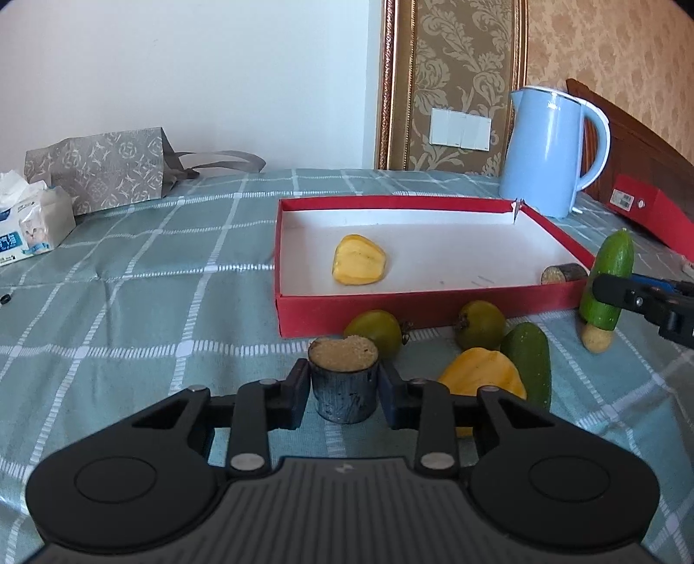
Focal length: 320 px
Q1. how far behind the small potato at (597, 339), depth-wise, is the grey paper bag at (99, 169)?
A1. 198 mm

Q2. how far behind the dark sugarcane stub at (344, 382), depth-wise, is the blue kettle at (551, 152)?
A2. 318 mm

Q3. how far behind the spot at (335, 532), depth-wise, is the red box at (390, 306)?
A3. 164 mm

Q4. how far behind the spot at (220, 241), depth-wise, is the spot at (407, 82)?
A4. 282 mm

Q5. how far behind the spot at (337, 402), depth-wise, is the spot at (377, 161)?
A5. 569 mm

Q6. For this image, determine the depth of the spot at (443, 277).
A6. 284 mm

